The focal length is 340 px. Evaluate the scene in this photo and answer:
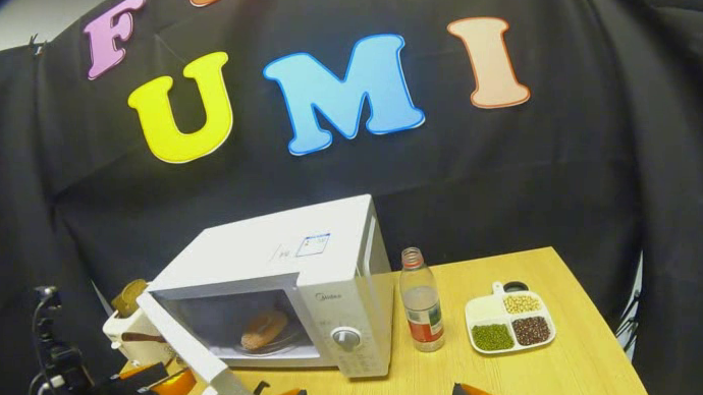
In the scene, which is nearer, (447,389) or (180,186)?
(447,389)

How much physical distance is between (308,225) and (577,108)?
737 mm

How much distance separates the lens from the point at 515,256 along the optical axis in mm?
710

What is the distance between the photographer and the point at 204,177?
81.7 cm

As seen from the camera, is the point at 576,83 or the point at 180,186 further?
the point at 180,186

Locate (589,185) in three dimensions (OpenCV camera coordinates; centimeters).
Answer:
(61.4, -6.9, 69.0)

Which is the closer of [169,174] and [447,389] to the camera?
[447,389]

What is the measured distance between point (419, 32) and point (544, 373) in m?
0.842

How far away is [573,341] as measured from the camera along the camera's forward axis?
0.406 meters

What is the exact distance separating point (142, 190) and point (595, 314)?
1.177 metres

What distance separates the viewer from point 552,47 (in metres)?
0.645

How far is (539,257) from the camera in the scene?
2.211 ft

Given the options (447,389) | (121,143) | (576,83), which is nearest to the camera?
(447,389)

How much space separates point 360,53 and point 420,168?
351mm

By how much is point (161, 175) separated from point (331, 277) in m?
0.697

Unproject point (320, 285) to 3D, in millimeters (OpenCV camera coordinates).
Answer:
(-40, 126, 398)

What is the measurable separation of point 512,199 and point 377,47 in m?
0.533

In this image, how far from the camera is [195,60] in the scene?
0.733 metres

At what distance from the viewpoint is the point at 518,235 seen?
76.0cm

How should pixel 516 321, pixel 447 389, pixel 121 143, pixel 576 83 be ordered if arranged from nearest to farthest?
pixel 447 389
pixel 516 321
pixel 576 83
pixel 121 143

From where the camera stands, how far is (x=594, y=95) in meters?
0.646

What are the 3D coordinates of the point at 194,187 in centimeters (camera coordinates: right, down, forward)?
(-43.1, -4.8, 82.6)

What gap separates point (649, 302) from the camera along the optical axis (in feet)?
1.562
